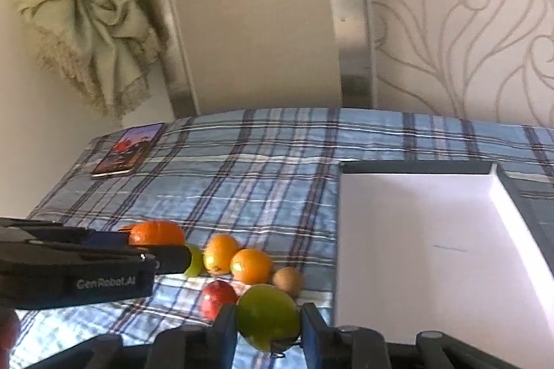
Which is it in the photo: is the orange at pixel (156, 233) up or down from the checked cloth at pixel (259, 160)?

down

Does the phone have to shift right or left so it's in the horizontal middle of the photo?

right

If the robot picked up the green fruit at pixel (268, 316), which horizontal direction would it need to carry it to reach the orange at pixel (156, 233)?

left

If the orange at pixel (156, 233) stays put, which way does the checked cloth at pixel (259, 160) go to reach it, right or left?

left

